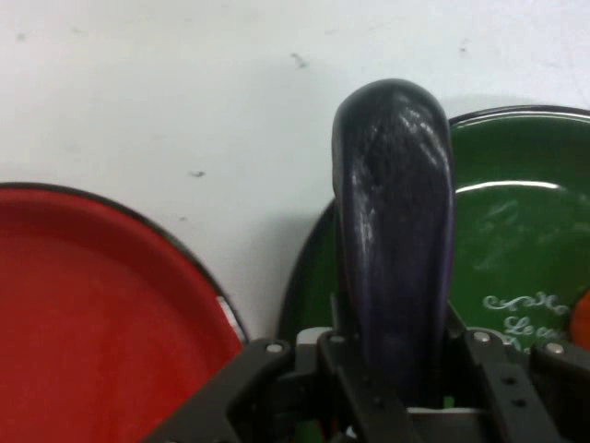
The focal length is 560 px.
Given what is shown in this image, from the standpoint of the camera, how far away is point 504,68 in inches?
11.43

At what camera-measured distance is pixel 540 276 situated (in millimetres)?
268

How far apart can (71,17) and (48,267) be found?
0.138 meters

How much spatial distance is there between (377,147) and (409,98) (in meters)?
0.017

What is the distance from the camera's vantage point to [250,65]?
297 mm

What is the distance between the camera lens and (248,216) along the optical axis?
0.284 m

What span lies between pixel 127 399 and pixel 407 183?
0.188 metres

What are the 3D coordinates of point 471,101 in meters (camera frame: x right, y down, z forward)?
(0.090, -0.062, 0.288)

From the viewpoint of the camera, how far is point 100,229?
26.0cm

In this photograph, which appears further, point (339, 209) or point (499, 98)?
point (499, 98)

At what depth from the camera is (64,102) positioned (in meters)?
0.299

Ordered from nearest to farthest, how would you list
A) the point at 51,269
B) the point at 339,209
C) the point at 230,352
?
the point at 339,209 → the point at 230,352 → the point at 51,269

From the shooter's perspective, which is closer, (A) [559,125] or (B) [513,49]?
(A) [559,125]

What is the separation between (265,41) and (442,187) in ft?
0.587

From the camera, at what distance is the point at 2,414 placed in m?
0.271

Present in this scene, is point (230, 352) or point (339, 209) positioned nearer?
point (339, 209)

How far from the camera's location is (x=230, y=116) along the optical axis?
0.293 meters

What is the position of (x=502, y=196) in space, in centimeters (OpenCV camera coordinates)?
(10.1, -1.2, 27.3)

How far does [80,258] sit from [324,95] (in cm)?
14.8

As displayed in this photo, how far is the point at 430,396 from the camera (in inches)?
6.24

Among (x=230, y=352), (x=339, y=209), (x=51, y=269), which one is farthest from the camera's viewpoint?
(x=51, y=269)

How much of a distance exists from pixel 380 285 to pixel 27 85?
24.1 centimetres

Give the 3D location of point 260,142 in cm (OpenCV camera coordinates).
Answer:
(-1.8, -4.1, 29.0)
